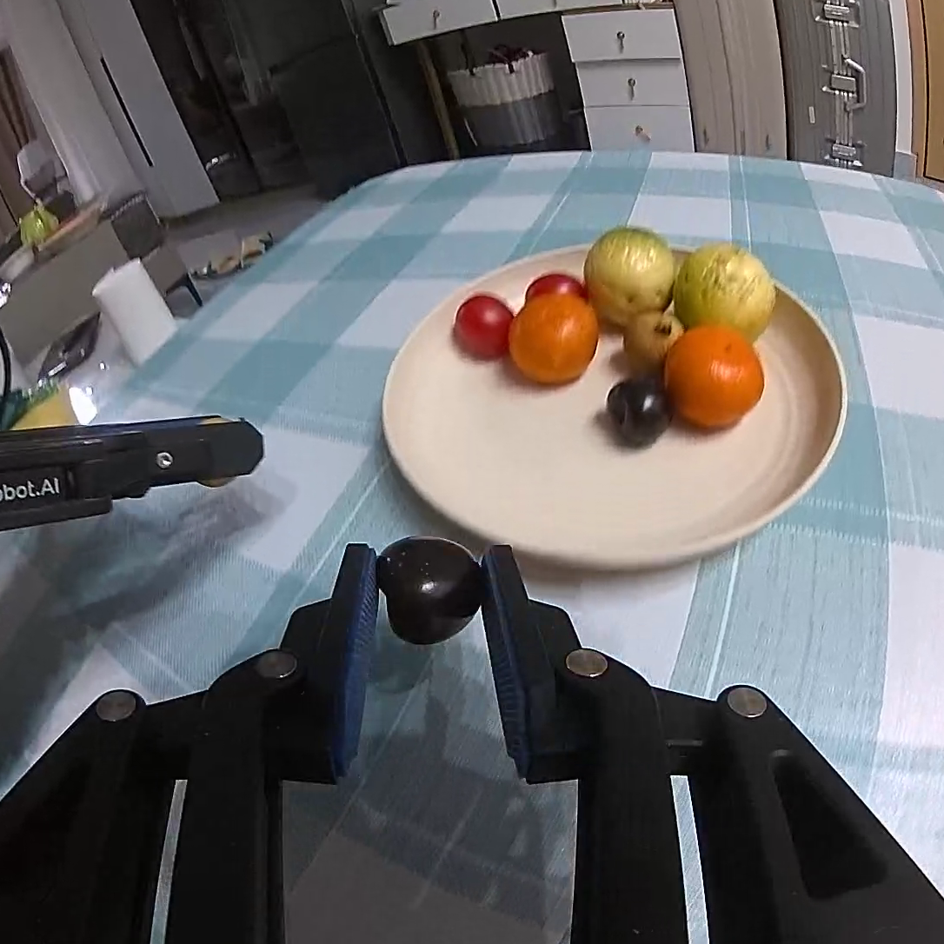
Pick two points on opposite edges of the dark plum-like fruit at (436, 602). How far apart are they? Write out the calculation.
Physical span ≈ 2.5 cm
Endpoints: (417, 537), (447, 639)
Span in the image = sqrt((447 - 417)^2 + (639 - 537)^2) = 106 px
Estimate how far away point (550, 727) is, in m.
0.068
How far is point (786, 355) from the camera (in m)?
0.199
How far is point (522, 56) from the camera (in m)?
1.391
